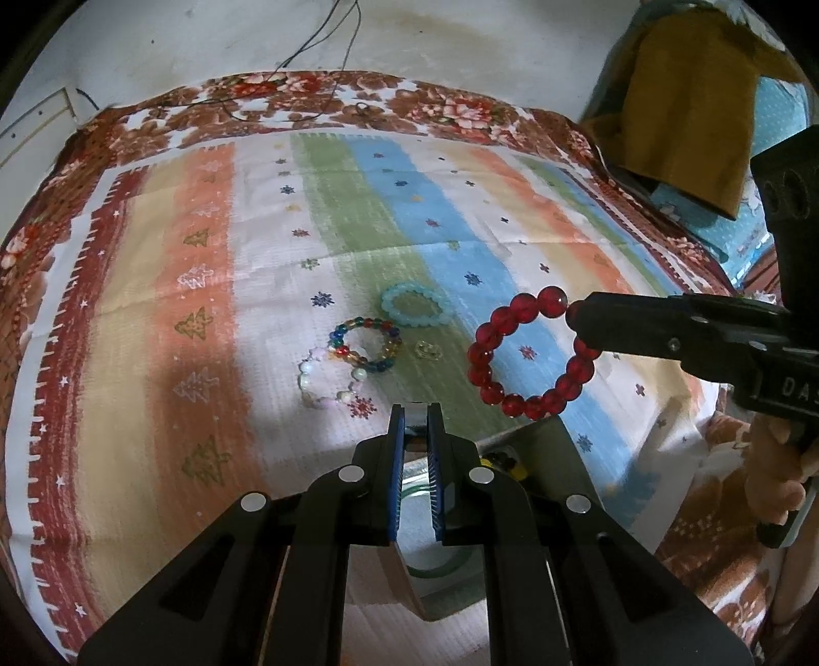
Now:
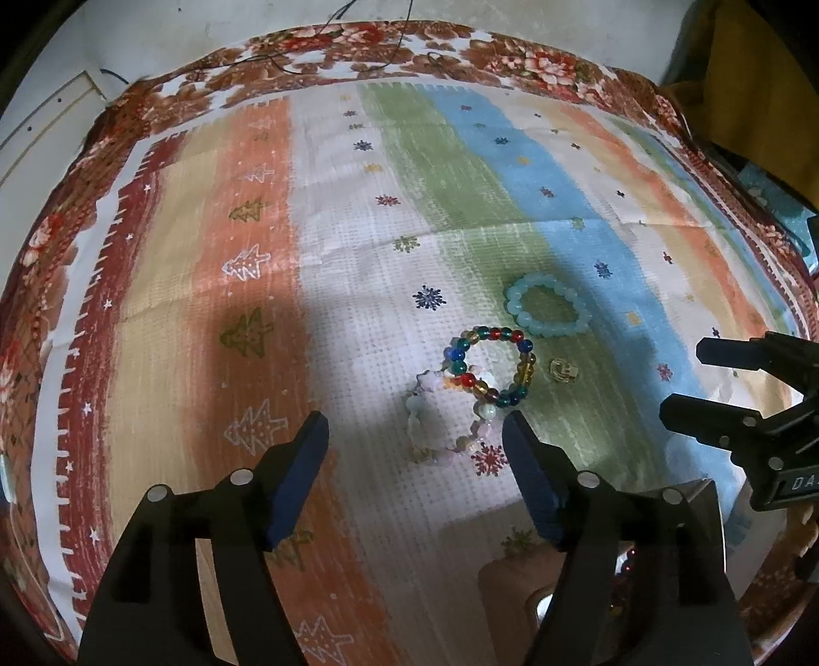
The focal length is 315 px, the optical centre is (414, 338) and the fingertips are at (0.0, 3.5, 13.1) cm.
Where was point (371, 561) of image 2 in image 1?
[272, 475]
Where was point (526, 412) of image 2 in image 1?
[394, 379]
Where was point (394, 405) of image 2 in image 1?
[293, 369]
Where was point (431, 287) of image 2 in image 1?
[324, 293]
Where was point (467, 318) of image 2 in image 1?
[350, 313]
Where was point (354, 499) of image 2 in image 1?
[262, 432]
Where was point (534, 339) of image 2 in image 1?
[402, 328]
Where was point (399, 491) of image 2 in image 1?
[294, 426]
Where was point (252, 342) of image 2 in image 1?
[197, 330]
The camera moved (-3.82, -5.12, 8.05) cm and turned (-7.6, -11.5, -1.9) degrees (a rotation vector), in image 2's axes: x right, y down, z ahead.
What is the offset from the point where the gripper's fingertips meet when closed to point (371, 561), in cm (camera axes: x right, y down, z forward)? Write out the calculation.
In image 1: (272, 475)
Lens distortion: too large to triangulate
Estimated depth ≈ 13.9 cm
Right of the camera ≈ -2.4 cm
Down from the camera ≈ 12.1 cm
Offset = (right, down, depth) − fingertips = (-2.4, 12.1, 13.9) − (0.0, 3.5, 13.1) = (-2.4, 8.6, 0.8) cm
Between the fingers? no
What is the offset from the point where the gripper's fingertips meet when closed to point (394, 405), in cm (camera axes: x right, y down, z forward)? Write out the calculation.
In image 1: (293, 369)
Lens distortion: small
Without the rotation = (293, 369) rotated by (7.6, 11.5, 1.9) degrees = (361, 324)
Shift in y = 324 − 405 = -81 px
Pixels from centre = 324 − 338 = -14 px
Depth = (focal length × move down − pixels from centre × move ahead) / shift = (315 × (-5.12) − (-14) × 8.05) / (-81) = (-1612.8 − (-112.7)) / (-81) = -1500.1 / (-81) = 18.5 cm
Right of the camera = (x − centre x) × depth / focal length = (394 − 414) × 18.5 / 315 = -1.2 cm
Down from the camera = (y − centre y) × depth / focal length = (405 − 338) × 18.5 / 315 = 3.9 cm
Offset = (right, down, depth) − fingertips = (-1.2, 3.9, 18.5) − (0.0, 3.5, 13.1) = (-1.2, 0.4, 5.4) cm
Between the fingers? no
